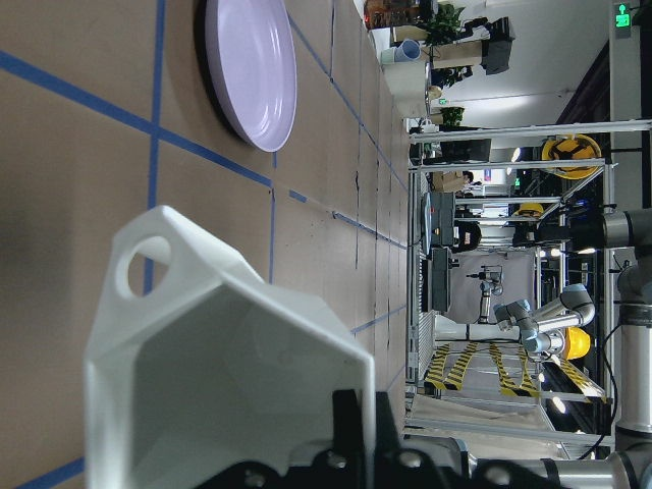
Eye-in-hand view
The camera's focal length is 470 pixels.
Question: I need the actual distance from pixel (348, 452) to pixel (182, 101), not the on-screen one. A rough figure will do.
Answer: 365 mm

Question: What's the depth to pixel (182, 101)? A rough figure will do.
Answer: 408 mm

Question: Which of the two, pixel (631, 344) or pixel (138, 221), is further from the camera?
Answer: pixel (631, 344)

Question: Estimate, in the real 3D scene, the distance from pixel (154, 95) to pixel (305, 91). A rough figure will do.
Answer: 378 mm

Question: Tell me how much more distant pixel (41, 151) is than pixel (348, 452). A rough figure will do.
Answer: 156 mm

